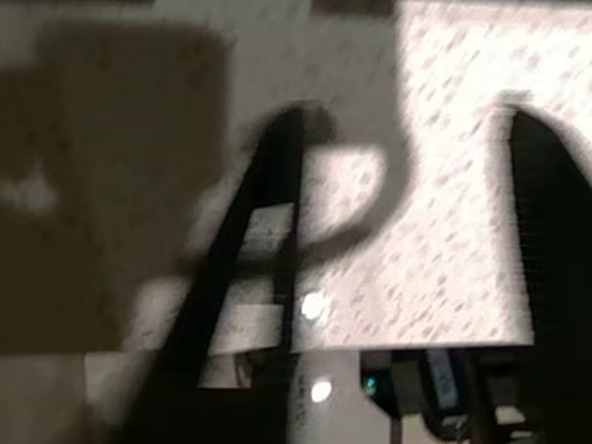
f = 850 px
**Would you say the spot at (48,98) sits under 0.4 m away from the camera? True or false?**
True

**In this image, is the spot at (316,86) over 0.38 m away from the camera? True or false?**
False

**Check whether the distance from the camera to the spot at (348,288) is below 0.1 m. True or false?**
False

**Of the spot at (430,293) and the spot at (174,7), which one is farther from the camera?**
The spot at (430,293)

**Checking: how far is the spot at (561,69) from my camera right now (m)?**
0.249 m

